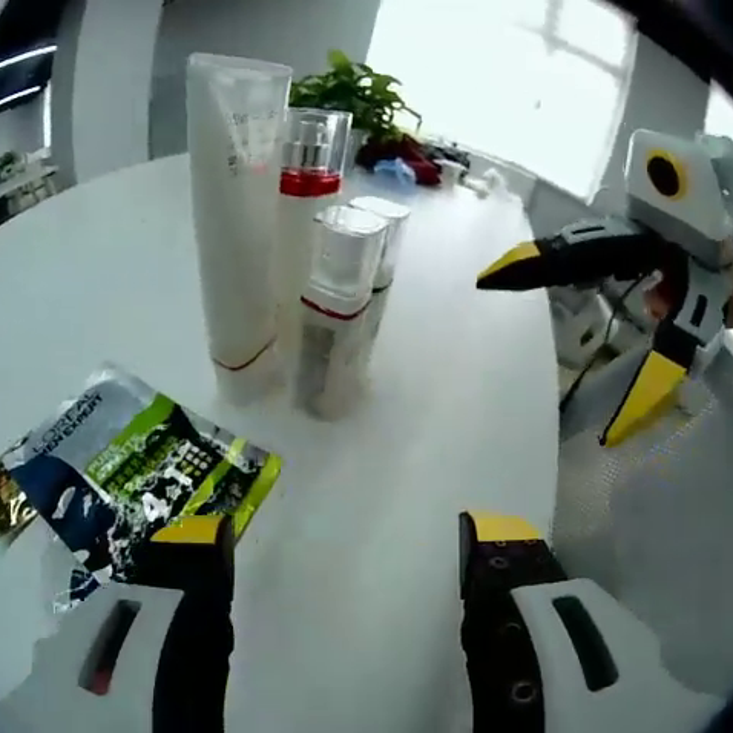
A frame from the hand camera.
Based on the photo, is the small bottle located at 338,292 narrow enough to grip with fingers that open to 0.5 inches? Nope
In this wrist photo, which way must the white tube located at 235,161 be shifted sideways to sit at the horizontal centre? Right
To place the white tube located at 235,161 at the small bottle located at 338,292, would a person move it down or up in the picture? Down
